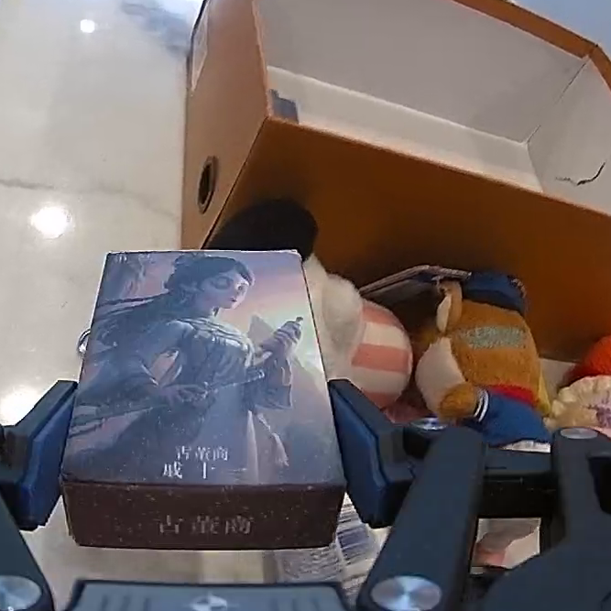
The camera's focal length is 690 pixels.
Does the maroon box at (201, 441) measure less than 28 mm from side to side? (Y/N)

N

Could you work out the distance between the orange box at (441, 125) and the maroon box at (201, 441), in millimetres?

441

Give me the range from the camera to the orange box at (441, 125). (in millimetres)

504

